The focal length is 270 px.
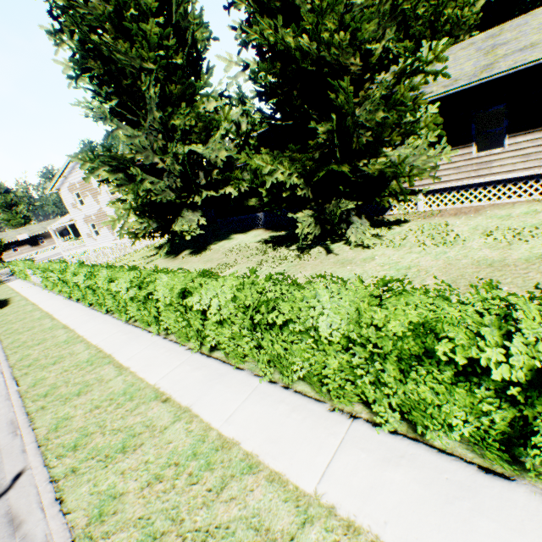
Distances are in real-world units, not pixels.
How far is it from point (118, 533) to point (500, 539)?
4019 mm

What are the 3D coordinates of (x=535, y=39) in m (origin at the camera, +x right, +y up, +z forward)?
(8.84, 7.74, 9.05)

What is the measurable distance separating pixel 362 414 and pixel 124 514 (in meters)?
3.34

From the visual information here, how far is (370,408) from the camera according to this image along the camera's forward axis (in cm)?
388

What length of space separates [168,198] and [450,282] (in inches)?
555

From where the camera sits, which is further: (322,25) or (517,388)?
(322,25)

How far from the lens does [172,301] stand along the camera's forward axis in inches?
255

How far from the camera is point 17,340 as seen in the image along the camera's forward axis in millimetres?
10688

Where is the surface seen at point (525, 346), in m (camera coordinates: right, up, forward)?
(2.13, -0.63, 2.26)

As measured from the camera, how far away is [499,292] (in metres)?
2.88

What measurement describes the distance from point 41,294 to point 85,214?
1545cm

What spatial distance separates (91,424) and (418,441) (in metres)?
5.57

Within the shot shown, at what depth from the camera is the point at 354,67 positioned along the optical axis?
28.2 feet

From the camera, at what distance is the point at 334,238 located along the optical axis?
12.4 metres

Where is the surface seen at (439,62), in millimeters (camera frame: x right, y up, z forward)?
(5022, 6205, 8055)

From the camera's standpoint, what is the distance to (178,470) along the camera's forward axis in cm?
379

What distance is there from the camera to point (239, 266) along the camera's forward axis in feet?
40.5

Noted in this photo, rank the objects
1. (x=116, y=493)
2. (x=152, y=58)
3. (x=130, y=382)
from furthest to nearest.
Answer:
(x=152, y=58) > (x=130, y=382) > (x=116, y=493)

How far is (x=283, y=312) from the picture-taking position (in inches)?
153

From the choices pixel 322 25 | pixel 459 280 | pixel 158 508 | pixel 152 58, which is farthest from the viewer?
pixel 152 58

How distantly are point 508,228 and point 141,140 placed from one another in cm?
1619

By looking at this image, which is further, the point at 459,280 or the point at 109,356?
the point at 109,356
